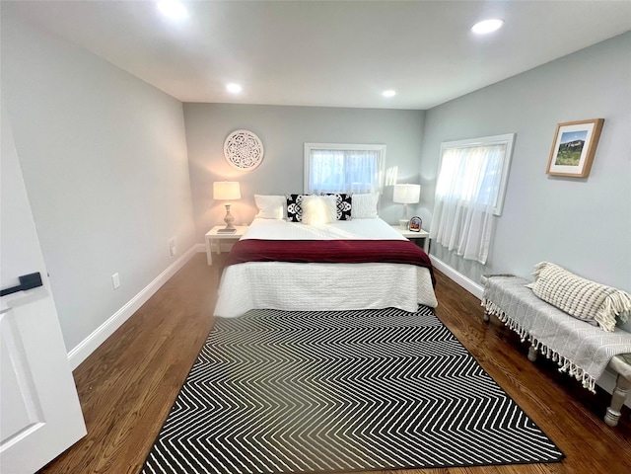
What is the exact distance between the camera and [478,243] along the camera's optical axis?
3053 millimetres

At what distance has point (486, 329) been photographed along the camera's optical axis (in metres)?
2.52

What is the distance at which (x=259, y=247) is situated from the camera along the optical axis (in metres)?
2.66

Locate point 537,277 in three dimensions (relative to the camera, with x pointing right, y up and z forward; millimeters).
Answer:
(1737, -320, 2184)

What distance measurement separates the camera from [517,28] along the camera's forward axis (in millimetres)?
1660

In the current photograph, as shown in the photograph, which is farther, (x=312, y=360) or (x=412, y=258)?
(x=412, y=258)

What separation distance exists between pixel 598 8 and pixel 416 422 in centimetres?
240

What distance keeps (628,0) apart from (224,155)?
398 centimetres

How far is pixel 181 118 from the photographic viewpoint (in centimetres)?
391

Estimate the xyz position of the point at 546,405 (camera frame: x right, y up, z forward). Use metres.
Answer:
(1.42, -1.03, 1.72)

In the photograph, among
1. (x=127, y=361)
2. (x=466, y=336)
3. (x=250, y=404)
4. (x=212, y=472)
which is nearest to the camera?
(x=212, y=472)

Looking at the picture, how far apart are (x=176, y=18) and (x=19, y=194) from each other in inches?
47.7

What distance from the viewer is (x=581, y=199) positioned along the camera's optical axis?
1.99 metres

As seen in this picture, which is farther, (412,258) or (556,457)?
(412,258)

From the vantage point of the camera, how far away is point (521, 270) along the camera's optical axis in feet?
8.38

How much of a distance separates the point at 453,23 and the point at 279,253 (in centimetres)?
204

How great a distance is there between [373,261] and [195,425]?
1835 mm

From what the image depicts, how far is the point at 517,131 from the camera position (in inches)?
101

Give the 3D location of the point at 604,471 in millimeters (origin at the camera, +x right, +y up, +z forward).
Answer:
(1395, -1129, 1348)

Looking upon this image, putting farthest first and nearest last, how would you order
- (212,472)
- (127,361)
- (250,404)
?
1. (127,361)
2. (250,404)
3. (212,472)

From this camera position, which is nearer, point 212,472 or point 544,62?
point 212,472

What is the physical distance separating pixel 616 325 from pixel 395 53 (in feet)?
7.67

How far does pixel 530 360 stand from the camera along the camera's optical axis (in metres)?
2.10
